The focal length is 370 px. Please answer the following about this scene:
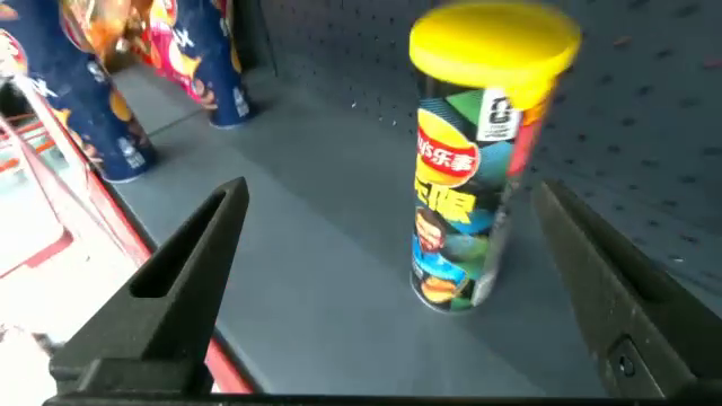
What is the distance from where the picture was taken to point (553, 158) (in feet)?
1.08

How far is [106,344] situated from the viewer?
6.7 centimetres

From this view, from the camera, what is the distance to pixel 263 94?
54.5 cm

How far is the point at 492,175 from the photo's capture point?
18.4cm

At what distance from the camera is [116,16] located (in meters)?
0.61

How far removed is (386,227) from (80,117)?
1.044ft

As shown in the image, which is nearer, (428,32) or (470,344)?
(428,32)

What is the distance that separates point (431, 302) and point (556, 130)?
178mm

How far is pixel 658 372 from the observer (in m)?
0.07

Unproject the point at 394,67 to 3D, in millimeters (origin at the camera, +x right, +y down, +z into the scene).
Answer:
(33, -149, 411)

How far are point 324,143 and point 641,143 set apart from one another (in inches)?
12.33

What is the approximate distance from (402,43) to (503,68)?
0.883 ft

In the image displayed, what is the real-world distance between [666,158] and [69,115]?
0.51 m

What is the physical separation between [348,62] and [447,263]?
1.036ft

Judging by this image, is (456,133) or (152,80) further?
(152,80)

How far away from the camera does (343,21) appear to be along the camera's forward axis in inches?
17.10

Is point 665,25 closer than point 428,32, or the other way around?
point 428,32

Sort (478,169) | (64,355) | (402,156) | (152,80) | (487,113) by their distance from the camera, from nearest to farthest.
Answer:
(64,355) → (487,113) → (478,169) → (402,156) → (152,80)

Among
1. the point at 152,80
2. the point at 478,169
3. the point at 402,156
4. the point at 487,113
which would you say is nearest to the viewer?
the point at 487,113

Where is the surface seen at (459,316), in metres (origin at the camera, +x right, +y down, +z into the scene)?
(0.075, 0.089, 0.293)

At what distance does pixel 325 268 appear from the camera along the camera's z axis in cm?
32.8

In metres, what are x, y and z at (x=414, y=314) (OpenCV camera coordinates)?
(0.040, 0.088, 0.295)

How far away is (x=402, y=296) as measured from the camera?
1.008ft
